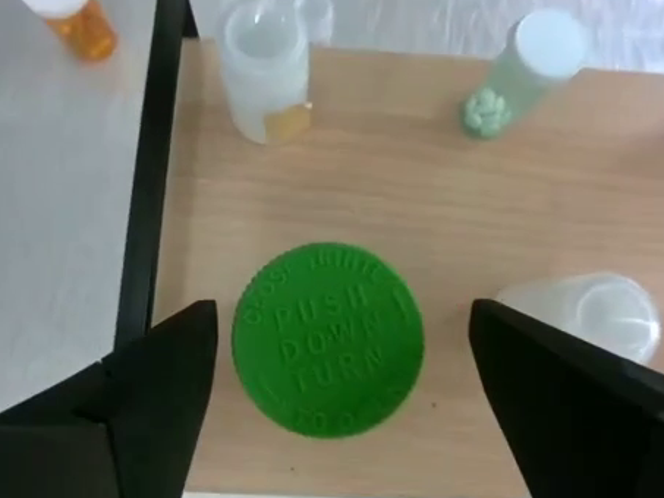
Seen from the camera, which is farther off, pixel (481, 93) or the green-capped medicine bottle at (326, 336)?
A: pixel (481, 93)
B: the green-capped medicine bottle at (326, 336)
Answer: A
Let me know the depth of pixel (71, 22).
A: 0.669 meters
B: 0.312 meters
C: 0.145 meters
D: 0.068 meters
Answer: B
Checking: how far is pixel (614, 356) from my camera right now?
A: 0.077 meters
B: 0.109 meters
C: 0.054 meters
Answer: A
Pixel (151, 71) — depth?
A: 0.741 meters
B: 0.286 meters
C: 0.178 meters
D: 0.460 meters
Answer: C
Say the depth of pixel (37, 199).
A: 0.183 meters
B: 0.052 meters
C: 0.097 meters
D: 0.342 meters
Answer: D
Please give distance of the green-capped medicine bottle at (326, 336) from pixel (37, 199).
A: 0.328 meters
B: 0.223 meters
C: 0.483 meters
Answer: A
